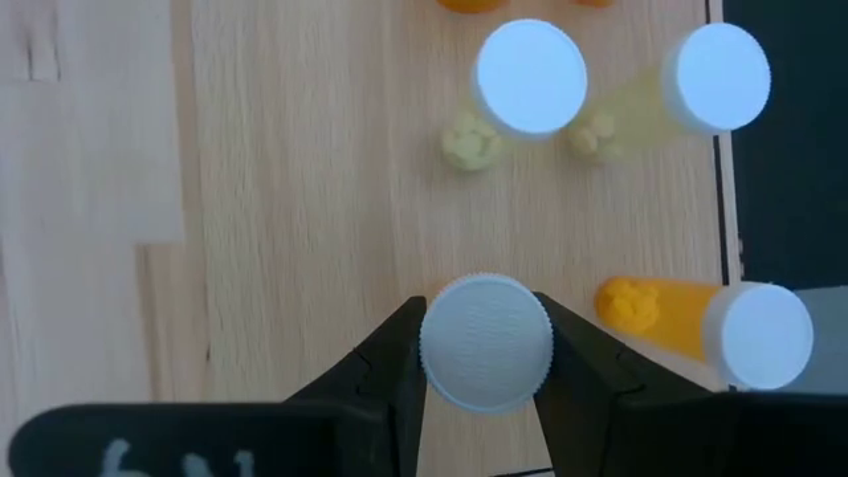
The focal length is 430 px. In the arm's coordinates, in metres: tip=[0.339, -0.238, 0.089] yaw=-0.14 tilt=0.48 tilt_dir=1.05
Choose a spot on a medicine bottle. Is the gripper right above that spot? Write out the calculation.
Medicine bottle: at (486, 341)
Going straight down, the gripper lands at: (471, 314)
Offset right in the image ≈ -0.004 m
Offset up in the image ≈ -0.004 m
Image right, in the arm's axes = (cos(yaw), sin(yaw)) = (cos(-0.14), sin(-0.14)) = (0.990, -0.140)
Image up, in the arm's axes = (-sin(yaw), cos(yaw)) = (0.140, 0.990)
Move = offset right × image right + offset up × image up = -0.004 × (0.990, -0.140) + (-0.004) × (0.140, 0.990) = (-0.005, -0.003) m
New position = tip + move = (0.339, -0.238) + (-0.005, -0.003) = (0.334, -0.241) m
Distance to move = √((-0.005)² + (-0.003)²) = 0.006 m
Lined up (within 0.02 m)? 0.006 < 0.02, so yes
